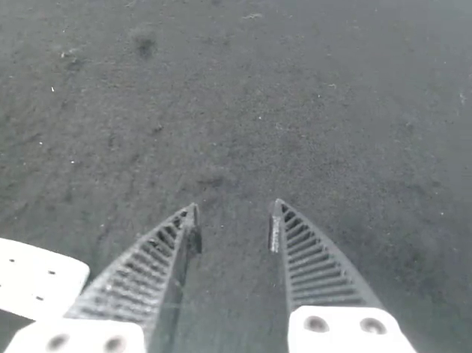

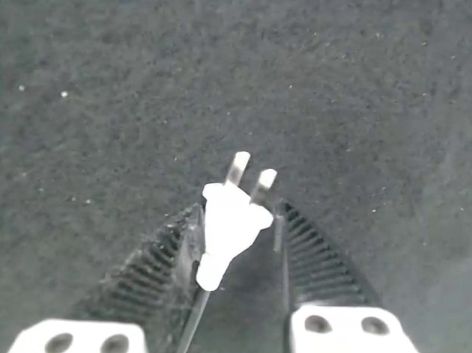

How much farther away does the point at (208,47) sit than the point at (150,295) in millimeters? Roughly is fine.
20 mm

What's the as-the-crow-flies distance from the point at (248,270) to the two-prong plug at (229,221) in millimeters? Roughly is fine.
28 mm

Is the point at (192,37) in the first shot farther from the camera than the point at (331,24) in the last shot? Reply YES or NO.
YES

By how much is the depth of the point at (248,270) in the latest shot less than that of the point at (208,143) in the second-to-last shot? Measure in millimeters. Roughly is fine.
81 mm

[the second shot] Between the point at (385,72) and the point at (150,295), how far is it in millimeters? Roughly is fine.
111 mm

